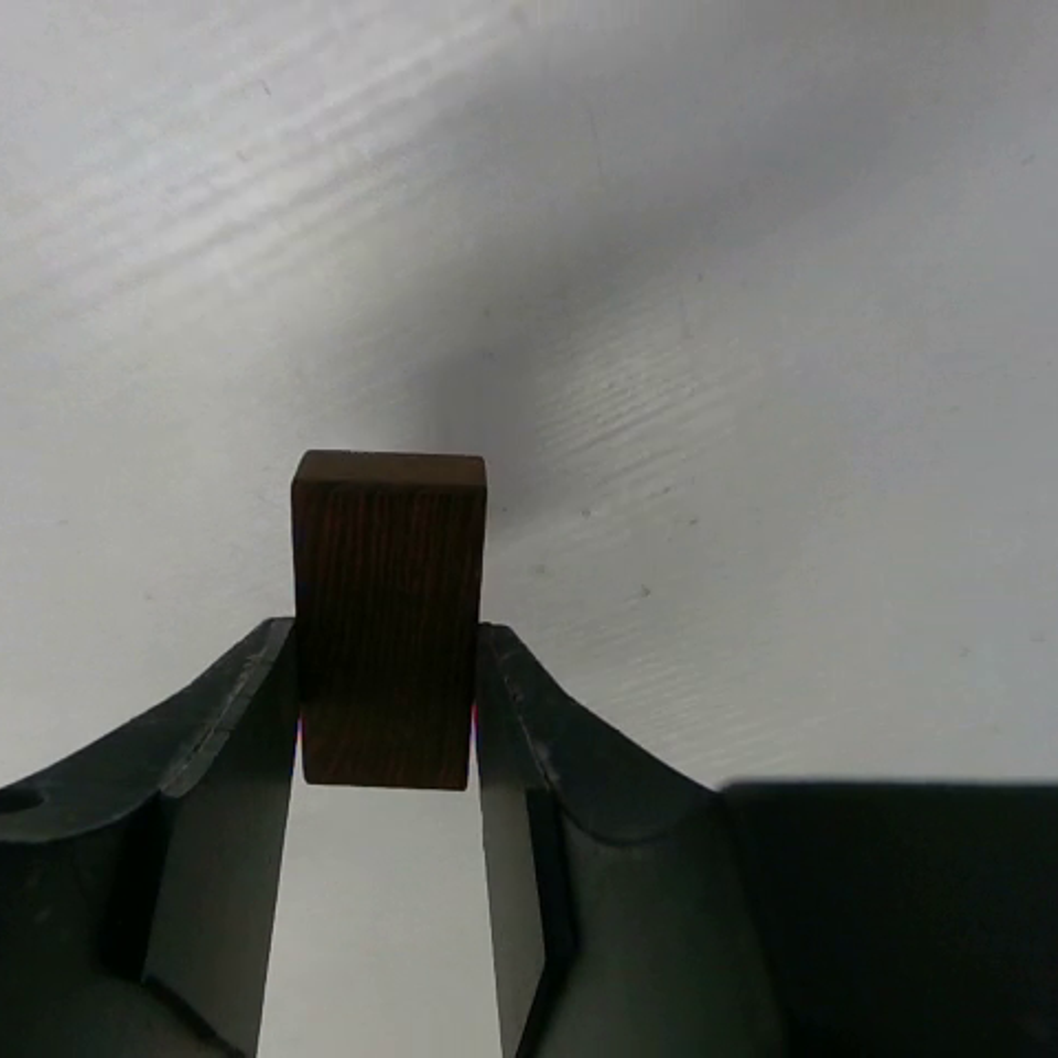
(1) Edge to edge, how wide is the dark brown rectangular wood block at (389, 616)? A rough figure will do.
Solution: Around 3 centimetres.
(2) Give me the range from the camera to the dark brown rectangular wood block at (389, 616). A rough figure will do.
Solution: Around 14 centimetres.
